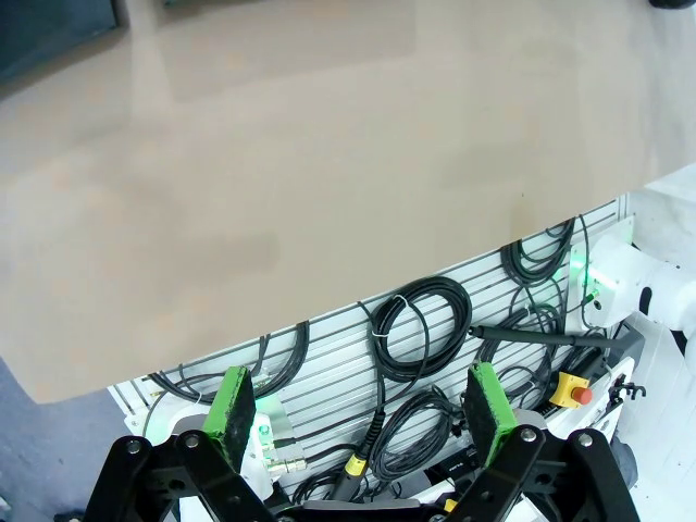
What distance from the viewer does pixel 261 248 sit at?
33.7 cm

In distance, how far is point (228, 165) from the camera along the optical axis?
0.30 m

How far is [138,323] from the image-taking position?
12.54 inches

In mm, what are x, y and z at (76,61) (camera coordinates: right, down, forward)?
(-221, -172, 220)

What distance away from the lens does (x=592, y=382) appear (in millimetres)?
860

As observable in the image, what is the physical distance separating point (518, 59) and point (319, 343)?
456 millimetres

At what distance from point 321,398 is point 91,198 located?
453 millimetres

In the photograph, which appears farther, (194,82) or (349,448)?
(349,448)

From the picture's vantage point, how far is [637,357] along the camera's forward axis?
37.05 inches

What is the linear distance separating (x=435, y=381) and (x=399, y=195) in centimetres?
42.6

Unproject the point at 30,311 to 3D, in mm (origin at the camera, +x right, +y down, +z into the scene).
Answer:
(-299, 31, 273)

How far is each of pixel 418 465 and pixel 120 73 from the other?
0.80 meters

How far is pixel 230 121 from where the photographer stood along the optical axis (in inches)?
11.35

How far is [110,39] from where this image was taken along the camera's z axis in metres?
0.22

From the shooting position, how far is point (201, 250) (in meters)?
0.32

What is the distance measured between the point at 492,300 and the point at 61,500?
194.7cm

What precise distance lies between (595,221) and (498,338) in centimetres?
31.9

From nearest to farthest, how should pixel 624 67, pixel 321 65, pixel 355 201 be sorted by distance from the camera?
pixel 321 65 → pixel 355 201 → pixel 624 67

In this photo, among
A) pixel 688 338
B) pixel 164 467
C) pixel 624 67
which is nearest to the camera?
pixel 164 467

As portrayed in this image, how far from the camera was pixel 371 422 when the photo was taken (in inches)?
25.93

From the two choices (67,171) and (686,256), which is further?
(686,256)

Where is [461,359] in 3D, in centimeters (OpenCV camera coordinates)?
(19.5, 14.8, 68.4)

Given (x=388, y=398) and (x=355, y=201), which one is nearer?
(x=355, y=201)
